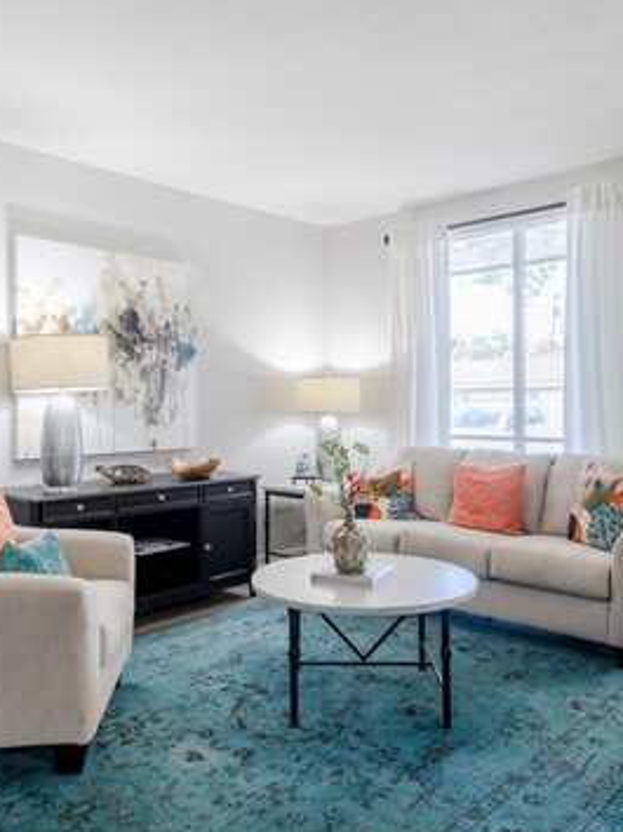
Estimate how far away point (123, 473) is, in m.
4.04
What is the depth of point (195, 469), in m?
4.37
